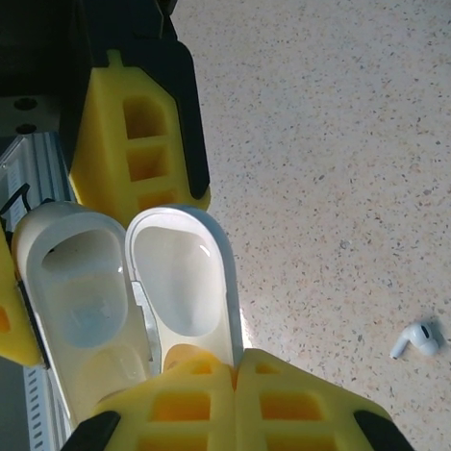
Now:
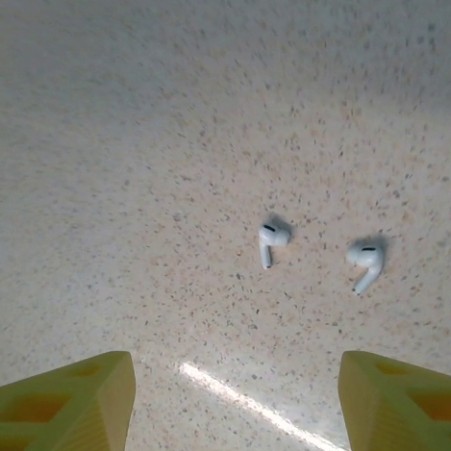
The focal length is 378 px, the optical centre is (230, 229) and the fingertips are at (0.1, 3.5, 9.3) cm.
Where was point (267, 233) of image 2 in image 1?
[419, 333]
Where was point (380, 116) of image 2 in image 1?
out of view
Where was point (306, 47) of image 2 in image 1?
out of view
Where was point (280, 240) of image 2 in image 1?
[426, 349]
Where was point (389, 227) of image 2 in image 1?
out of view
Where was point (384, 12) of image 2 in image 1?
out of view
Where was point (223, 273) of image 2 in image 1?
[348, 324]
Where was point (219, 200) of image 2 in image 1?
[395, 263]
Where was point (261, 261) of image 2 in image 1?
[392, 346]
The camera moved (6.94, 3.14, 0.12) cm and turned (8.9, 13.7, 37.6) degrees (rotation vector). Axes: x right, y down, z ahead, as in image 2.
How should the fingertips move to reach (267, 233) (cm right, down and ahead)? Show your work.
Match in image 1: (419, 333)
Lens distortion: small
Without the rotation = (419, 333) rotated by (-8.9, -13.7, -37.6) degrees = (365, 278)
Disparity in x = 365 − 267 = 98 px
Pixels from centre = 365 − 230 = 135 px
Depth = (focal length × move right − pixels from centre × move ahead) / disparity = (378 × 6.94 − 135 × 0.12) / 98 = (2623.32 − 16.2) / 98 = 2607.12 / 98 = 26.6 cm
Right of the camera = (x − centre x) × depth / focal length = (267 − 230) × 26.6 / 378 = 2.6 cm
Down from the camera = (y − centre y) × depth / focal length = (233 − 229) × 26.6 / 378 = 0.3 cm
Offset = (right, down, depth) − fingertips = (2.6, 0.3, 26.6) − (0.1, 3.5, 9.3) = (2.5, -3.2, 17.3) cm
Between the fingers? no
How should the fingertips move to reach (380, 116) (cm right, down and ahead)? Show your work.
Match in image 1: out of view, so can't triangulate
Estimated depth ≈ 24.4 cm
Right of the camera ≈ 9.8 cm
Down from the camera ≈ -7.4 cm
Offset = (right, down, depth) − fingertips = (9.8, -7.4, 24.4) − (0.1, 3.5, 9.3) = (9.7, -10.9, 15.1) cm
Between the fingers? no
